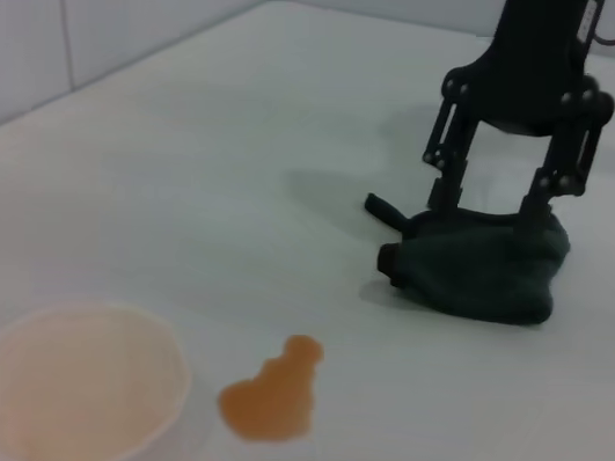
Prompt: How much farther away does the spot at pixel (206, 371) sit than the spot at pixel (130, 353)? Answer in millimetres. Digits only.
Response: 88

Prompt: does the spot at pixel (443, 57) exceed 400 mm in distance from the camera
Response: yes

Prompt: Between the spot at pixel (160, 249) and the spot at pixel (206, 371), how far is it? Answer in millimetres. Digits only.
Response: 111

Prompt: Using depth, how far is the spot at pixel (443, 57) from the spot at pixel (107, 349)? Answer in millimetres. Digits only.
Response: 612

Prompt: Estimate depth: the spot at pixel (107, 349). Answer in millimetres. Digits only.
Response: 258

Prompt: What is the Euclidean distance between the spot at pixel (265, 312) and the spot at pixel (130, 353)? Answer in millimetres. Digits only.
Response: 135

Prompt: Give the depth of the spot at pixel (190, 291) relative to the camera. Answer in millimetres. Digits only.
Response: 397

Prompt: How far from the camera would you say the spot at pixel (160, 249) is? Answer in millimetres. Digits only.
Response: 431

